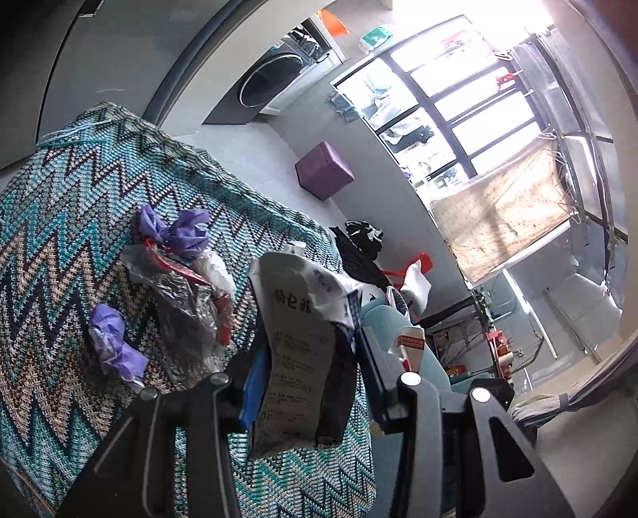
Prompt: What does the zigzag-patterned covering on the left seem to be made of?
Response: Knitted or woven fabric

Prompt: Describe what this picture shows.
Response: A black gripper holds a grey, white and black package above a zigzag-patterned cloth with crumpled purple and clear wrappers on it, in a room with a large window and a front-loading washing machine in the background.

Prompt: In this picture, how far from the camera is the spot seen at (295, 359) in meters? Leave out the unit.
Response: 0.10

Prompt: Checking: how far is the point at (383, 290) from my camera right now in meters? Leave out the unit.
Response: 2.12

Prompt: In this picture, how far from the camera is the point at (390, 246) in meters? Leave out the unit.
Response: 2.30

Prompt: Find the distance between the point at (221, 336) and the camera. Report lengths in meters. Leave out the unit.
Response: 0.23

